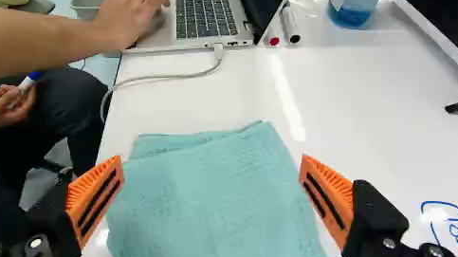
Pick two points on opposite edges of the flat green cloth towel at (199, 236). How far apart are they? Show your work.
Actual size ~ 18.3 cm
Edges: (108, 247), (316, 223)
Size in the image = sqrt((316 - 108)**2 + (247 - 223)**2) = 209 px
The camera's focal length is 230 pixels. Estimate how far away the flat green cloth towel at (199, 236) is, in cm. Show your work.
Depth = focal length * actual size / size in the image = 230 * 18.3 / 209 = 20.1 cm
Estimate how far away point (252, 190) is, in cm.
22.2
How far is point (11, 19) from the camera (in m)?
0.273
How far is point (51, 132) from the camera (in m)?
0.568
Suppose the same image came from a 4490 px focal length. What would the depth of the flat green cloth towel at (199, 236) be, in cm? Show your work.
Depth = focal length * actual size / size in the image = 4490 * 18.3 / 209 = 393.1 cm
